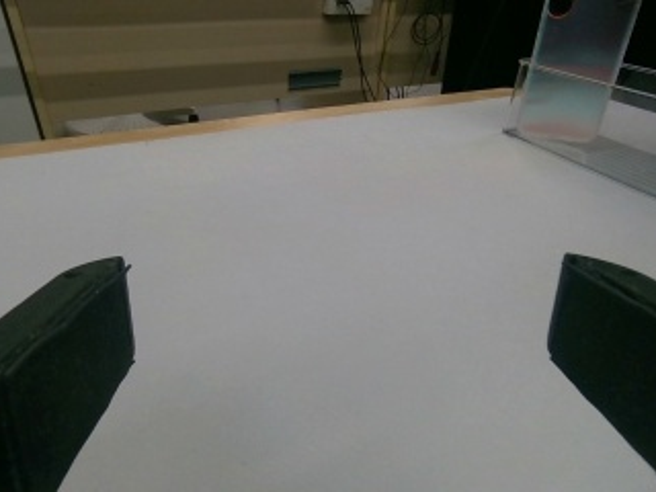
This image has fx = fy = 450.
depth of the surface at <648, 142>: 44 centimeters.
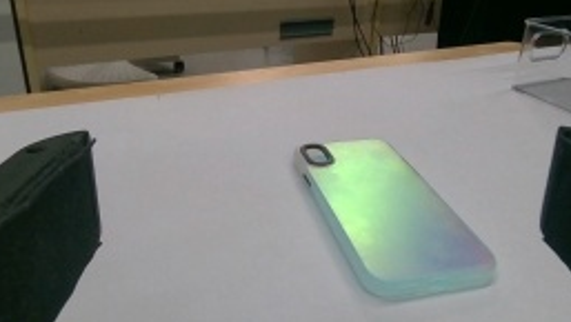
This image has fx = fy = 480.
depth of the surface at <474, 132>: 41 centimeters.
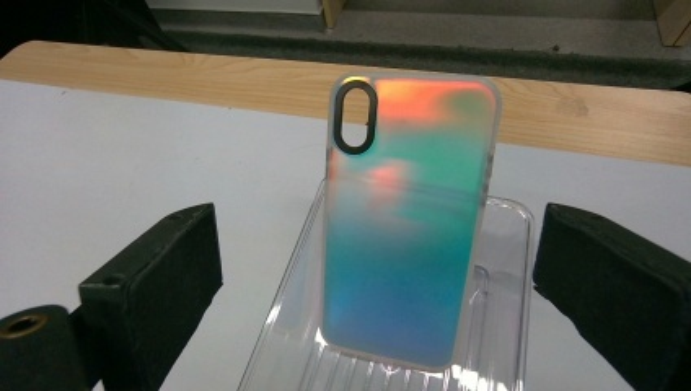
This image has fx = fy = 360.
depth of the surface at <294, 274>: 23 centimeters.
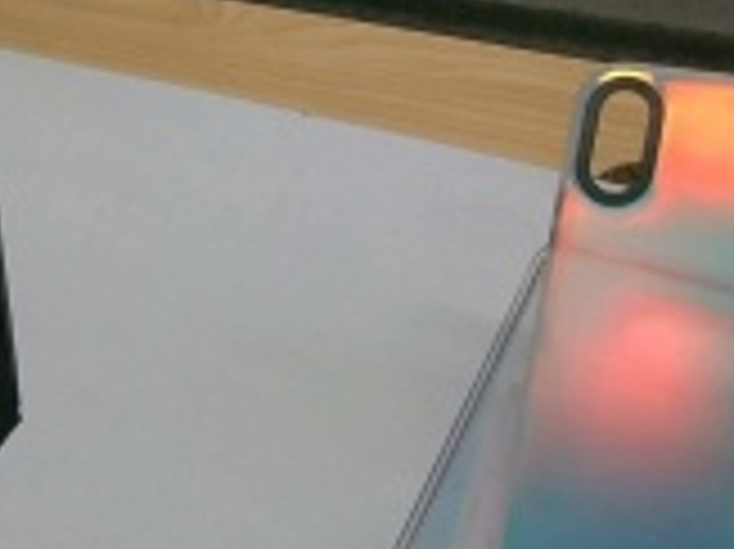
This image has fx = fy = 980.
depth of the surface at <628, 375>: 25 centimeters.
